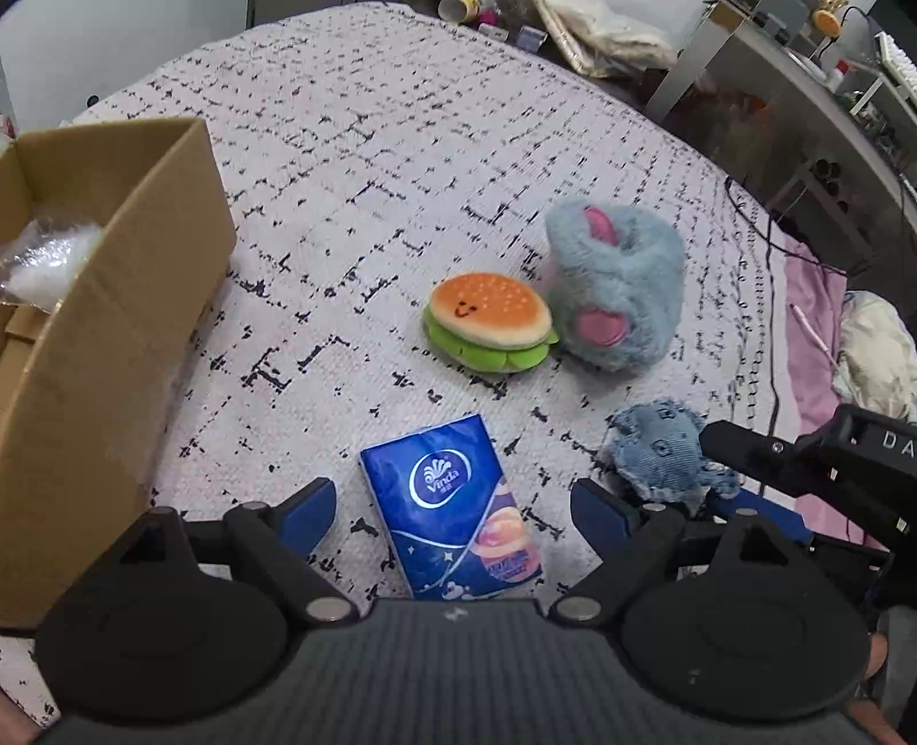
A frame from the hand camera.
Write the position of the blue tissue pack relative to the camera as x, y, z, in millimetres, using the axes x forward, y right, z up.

(146, 1, -52)

